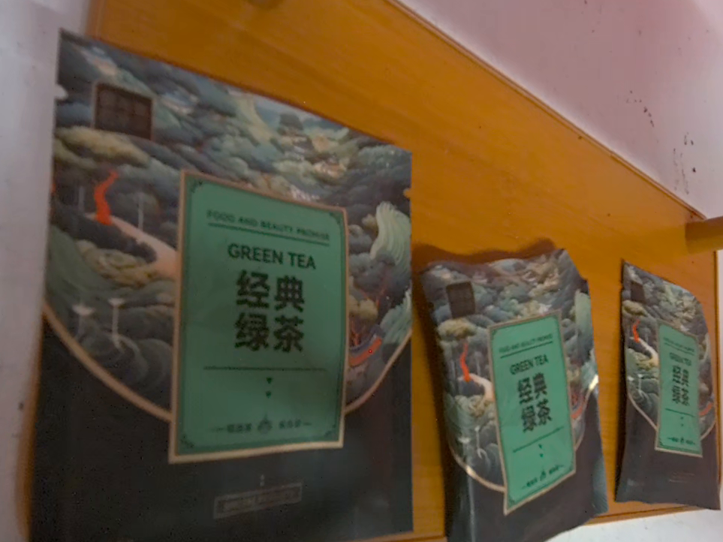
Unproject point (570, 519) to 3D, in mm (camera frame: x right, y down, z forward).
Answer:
(68, 76, 159)

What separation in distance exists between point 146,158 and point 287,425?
0.06 m

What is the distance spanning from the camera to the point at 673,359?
8.52 inches

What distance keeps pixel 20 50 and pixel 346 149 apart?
0.217ft

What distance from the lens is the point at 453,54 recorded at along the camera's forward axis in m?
0.16

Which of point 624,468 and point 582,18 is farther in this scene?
point 582,18

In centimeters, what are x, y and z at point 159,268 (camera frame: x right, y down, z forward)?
(-3.7, 0.0, 9.1)

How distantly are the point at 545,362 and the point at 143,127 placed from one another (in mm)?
126

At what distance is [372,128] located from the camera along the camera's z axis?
0.444ft

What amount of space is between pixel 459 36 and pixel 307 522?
150mm

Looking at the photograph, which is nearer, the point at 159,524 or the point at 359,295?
the point at 159,524

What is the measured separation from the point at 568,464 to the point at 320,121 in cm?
12.4

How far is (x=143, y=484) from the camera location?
84 millimetres

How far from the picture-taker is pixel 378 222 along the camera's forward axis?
12.5 cm

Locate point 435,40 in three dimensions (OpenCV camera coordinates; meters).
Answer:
(0.022, -0.062, 0.157)

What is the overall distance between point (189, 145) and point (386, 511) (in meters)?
0.09

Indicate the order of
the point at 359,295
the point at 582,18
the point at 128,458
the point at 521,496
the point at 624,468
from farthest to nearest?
the point at 582,18
the point at 624,468
the point at 521,496
the point at 359,295
the point at 128,458

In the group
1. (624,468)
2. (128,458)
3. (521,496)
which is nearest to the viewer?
(128,458)

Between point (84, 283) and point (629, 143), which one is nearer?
point (84, 283)

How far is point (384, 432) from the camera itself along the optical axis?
117 mm

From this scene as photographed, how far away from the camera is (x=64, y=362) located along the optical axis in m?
0.08

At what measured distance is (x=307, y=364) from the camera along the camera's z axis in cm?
10.6

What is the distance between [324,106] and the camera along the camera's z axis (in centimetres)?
12.7
